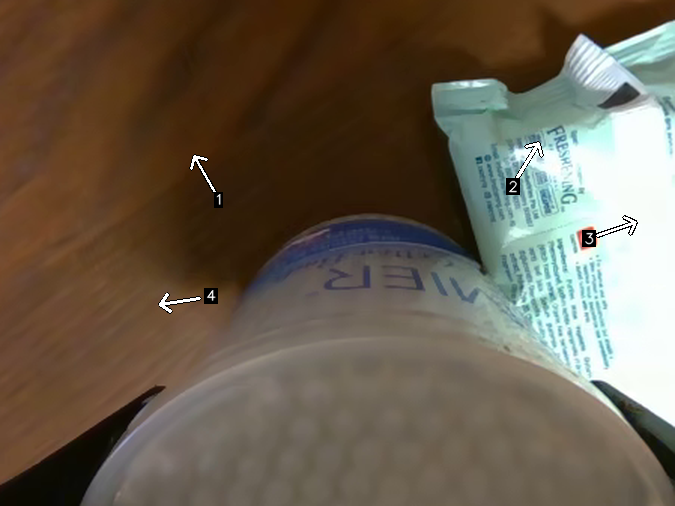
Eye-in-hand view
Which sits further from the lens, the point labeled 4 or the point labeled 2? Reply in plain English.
Of the two, the point labeled 2 and the point labeled 4, the farther is the point labeled 4.
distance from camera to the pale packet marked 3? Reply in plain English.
The pale packet marked 3 has a depth from the camera of 4.9 inches.
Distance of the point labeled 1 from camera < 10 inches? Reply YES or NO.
YES.
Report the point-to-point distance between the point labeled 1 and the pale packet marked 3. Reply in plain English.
The distance from the point labeled 1 to the pale packet marked 3 is 4.8 inches.
